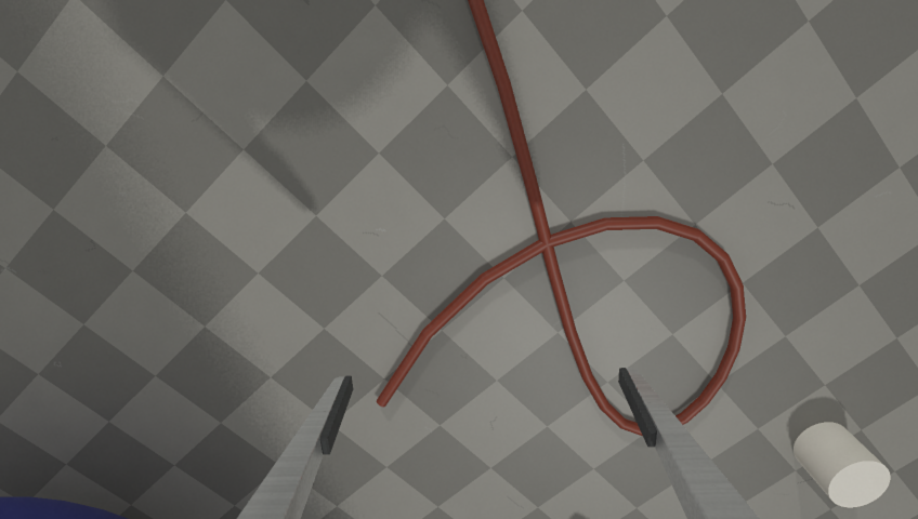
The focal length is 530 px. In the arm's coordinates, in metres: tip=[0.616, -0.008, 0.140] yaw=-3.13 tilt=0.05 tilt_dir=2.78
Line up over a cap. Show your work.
Cap: pixel (841, 465)
Going straight down, the gripper lands at: (474, 293)
Offset right in the image ≈ 0.133 m
Offset up in the image ≈ -0.071 m
Image right, in the arm's axes = (cos(yaw), sin(yaw)) = (cos(-3.13), sin(-3.13)) = (-1.000, -0.012)
Image up, in the arm's axes = (-sin(yaw), cos(yaw)) = (0.012, -1.000)
Move = offset right × image right + offset up × image up = 0.133 × (-1.000, -0.012) + (-0.071) × (0.012, -1.000) = (-0.134, 0.069) m
Goal = tip + move = (0.616, -0.008) + (-0.134, 0.069) = (0.482, 0.061) m
Length of the move = √((-0.134)² + 0.069²) = 0.151 m
Lined up before moving (within 0.02 m)? 0.151 ≥ 0.02, so no
